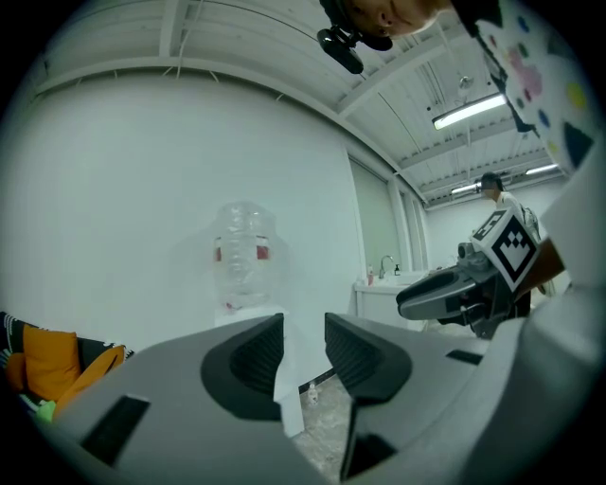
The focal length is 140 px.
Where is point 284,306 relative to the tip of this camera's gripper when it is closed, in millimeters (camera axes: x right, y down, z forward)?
(-132, 346, 747)

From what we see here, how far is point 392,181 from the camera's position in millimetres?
2674

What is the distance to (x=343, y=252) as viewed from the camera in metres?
1.246

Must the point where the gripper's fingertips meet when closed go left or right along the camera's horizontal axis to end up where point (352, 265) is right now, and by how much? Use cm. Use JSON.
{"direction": "right", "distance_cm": 44.8}

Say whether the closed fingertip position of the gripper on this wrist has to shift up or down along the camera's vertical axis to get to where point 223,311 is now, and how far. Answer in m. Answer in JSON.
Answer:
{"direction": "down", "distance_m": 0.219}

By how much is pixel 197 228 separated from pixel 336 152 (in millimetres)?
1600

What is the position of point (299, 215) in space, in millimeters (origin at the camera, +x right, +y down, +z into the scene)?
(-33, -207, 1038)

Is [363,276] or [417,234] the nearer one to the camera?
[363,276]

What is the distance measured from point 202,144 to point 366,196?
2125mm

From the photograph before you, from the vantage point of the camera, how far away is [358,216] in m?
1.492

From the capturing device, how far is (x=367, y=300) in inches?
45.48

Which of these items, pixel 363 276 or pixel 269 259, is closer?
pixel 269 259

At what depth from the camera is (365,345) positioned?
2.28 inches

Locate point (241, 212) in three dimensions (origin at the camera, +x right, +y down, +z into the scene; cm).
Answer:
(-26.3, -13.1, 56.8)

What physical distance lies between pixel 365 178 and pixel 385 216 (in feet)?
2.517

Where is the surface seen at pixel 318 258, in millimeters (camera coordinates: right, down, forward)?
(109, 111, 1073)

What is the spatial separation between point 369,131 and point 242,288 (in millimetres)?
2670

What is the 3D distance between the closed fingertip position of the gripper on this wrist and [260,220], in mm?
579

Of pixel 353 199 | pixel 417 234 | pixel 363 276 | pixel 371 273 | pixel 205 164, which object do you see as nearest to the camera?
pixel 205 164

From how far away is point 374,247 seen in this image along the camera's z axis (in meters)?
1.912

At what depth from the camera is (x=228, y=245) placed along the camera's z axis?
520 mm

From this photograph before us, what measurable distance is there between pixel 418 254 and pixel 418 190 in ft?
6.601

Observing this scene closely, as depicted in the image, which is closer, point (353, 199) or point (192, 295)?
point (192, 295)

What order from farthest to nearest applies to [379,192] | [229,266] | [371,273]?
1. [379,192]
2. [371,273]
3. [229,266]

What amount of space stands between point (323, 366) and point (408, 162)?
3.687 meters

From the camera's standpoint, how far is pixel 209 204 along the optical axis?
698 mm

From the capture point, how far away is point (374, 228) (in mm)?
1999
